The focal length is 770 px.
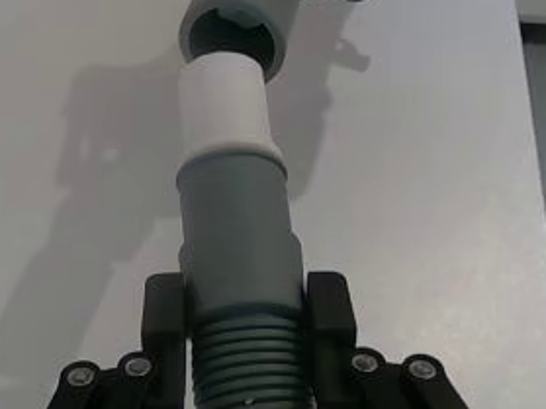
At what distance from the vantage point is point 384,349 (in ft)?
0.962

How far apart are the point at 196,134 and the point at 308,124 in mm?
165

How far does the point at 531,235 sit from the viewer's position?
0.330 meters

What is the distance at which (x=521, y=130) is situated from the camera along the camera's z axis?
362mm

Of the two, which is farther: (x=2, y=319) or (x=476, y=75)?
(x=476, y=75)

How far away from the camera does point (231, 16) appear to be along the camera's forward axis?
8.52 inches

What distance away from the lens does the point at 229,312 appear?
0.165m

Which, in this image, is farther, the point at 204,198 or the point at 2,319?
the point at 2,319

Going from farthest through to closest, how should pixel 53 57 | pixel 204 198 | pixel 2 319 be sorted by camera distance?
pixel 53 57, pixel 2 319, pixel 204 198

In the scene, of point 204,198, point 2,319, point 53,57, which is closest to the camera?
point 204,198

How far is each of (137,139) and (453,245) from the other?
0.456ft

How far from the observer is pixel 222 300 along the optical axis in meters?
0.166

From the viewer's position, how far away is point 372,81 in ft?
1.203

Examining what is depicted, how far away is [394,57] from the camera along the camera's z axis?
0.377 m

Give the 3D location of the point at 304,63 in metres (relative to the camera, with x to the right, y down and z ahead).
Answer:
(0.014, -0.066, 0.367)

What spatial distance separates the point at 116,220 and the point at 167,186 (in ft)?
0.091

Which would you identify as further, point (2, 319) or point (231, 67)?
point (2, 319)

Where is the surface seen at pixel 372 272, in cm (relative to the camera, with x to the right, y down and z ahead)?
(3.9, 2.7, 31.0)

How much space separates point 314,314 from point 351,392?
0.019 meters

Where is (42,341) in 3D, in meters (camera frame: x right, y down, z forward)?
(-0.080, 0.047, 0.261)

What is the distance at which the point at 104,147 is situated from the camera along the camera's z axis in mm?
320

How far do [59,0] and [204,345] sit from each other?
0.253 meters

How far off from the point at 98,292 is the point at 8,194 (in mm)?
54
